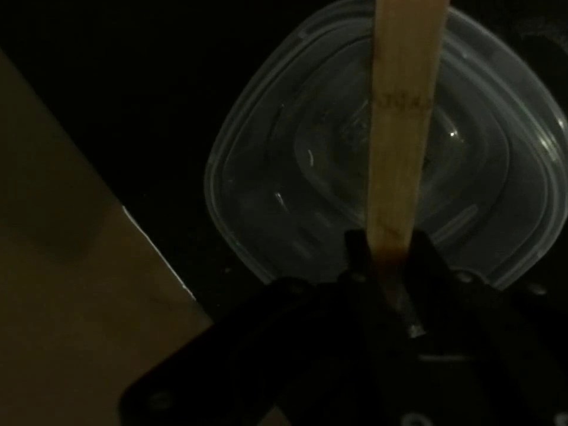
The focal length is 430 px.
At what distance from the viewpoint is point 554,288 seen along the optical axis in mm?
288

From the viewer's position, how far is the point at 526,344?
0.291 feet

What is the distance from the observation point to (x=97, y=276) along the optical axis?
0.350 m

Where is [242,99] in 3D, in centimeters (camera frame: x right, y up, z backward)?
(-2.0, 5.5, -21.3)

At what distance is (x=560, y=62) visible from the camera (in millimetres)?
231

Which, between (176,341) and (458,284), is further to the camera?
(176,341)

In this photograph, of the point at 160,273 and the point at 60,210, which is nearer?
the point at 60,210

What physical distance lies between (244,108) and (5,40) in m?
0.248

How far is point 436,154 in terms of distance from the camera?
27.2 centimetres

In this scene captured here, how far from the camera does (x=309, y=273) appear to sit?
0.903 ft

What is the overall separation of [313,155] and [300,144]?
12mm

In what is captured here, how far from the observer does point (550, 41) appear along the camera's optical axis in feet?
0.749

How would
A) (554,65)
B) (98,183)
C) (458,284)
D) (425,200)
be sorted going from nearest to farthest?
1. (458,284)
2. (554,65)
3. (425,200)
4. (98,183)

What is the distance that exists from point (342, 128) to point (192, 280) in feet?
0.664

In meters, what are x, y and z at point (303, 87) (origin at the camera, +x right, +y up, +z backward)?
(0.012, 0.075, -0.260)

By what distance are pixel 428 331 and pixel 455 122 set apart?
0.162 meters

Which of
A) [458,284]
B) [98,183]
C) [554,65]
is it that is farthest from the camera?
[98,183]

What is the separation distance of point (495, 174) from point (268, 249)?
14.4 centimetres

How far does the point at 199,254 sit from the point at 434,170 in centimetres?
21.0

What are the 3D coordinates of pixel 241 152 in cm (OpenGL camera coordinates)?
(-2.3, 3.3, -24.1)

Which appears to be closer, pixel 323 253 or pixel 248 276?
pixel 323 253

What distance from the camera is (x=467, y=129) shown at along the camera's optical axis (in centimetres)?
25.8

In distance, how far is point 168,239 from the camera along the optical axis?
383mm
